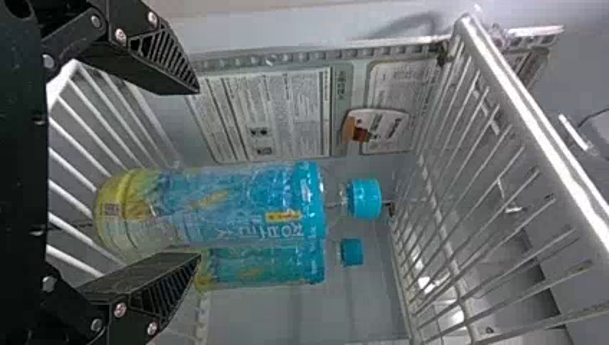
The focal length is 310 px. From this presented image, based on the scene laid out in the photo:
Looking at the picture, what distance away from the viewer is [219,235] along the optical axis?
0.219 m

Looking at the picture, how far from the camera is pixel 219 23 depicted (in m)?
0.247

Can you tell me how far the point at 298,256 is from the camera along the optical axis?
1.062ft

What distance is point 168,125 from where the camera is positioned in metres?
0.332

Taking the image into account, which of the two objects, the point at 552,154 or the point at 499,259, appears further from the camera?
the point at 499,259

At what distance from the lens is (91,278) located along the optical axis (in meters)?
0.467

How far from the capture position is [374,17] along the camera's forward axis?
9.83 inches

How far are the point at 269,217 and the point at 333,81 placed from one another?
0.152 metres

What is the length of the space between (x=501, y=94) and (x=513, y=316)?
0.386 meters

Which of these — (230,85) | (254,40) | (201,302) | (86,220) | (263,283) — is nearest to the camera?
(254,40)

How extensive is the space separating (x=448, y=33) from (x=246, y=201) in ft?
0.716

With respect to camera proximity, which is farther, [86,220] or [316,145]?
[86,220]

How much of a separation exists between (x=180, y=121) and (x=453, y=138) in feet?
0.885

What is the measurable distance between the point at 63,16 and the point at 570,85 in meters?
0.410

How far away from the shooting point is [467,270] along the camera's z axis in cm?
25.2

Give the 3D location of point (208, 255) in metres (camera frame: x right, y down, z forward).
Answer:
(-0.105, 0.088, 0.326)

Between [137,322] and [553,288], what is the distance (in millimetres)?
509

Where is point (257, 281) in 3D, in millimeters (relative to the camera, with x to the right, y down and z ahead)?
(-54, 115, 325)

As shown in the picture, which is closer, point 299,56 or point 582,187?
point 582,187

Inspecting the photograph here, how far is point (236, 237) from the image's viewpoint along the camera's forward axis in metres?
0.221

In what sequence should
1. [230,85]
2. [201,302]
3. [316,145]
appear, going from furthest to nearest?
[201,302] → [316,145] → [230,85]

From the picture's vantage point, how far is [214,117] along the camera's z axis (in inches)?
12.90

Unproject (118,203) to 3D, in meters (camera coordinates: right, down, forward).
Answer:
(-0.133, 0.023, 0.215)
